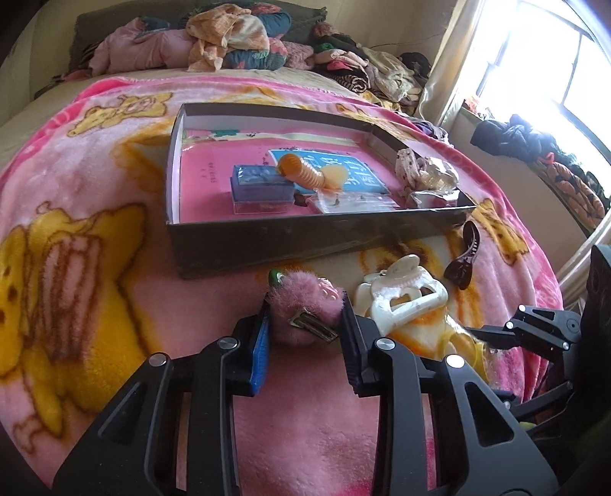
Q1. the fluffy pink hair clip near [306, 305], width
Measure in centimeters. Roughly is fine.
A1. 3 centimeters.

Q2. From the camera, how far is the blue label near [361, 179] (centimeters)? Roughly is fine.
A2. 25 centimeters.

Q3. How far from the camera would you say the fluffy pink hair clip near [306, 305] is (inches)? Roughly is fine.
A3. 4 inches.

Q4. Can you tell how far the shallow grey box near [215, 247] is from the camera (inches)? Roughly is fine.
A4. 4 inches.

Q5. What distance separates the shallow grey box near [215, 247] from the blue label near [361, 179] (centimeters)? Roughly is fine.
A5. 19 centimeters.

